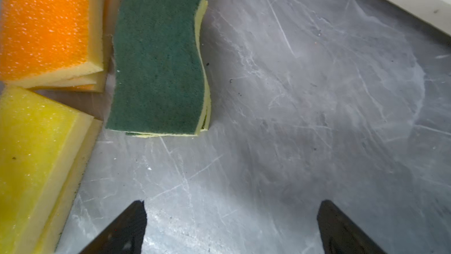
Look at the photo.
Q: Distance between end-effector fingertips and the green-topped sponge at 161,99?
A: 3.2 in
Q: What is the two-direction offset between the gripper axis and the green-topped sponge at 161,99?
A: 1.9 in left; 1.1 in up
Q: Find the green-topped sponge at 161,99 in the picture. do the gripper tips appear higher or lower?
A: lower
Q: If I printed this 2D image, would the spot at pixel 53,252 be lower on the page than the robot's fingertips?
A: yes
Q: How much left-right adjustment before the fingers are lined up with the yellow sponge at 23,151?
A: 6.4 in left
